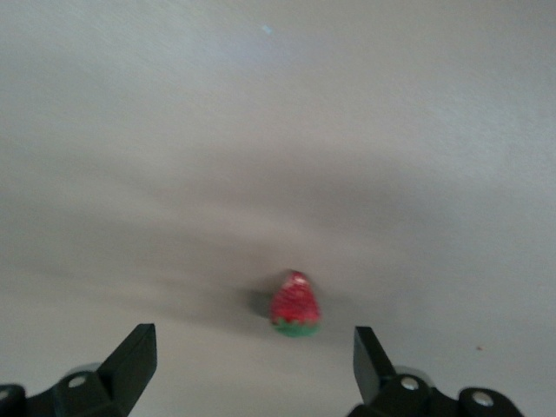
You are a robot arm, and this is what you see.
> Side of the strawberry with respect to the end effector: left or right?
right
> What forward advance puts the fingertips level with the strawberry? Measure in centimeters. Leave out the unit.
3.4
